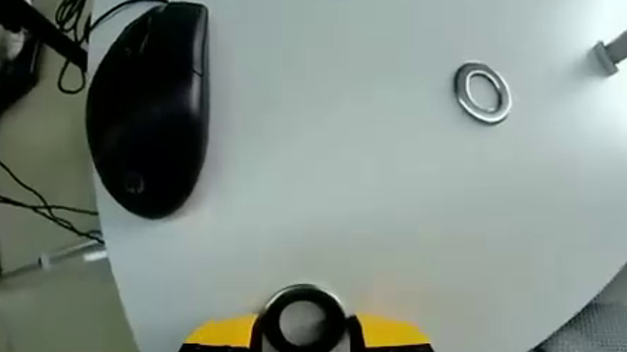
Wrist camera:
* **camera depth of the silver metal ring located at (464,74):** 145 mm
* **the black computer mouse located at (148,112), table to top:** 27 mm
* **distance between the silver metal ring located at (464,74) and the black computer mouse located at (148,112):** 167 mm
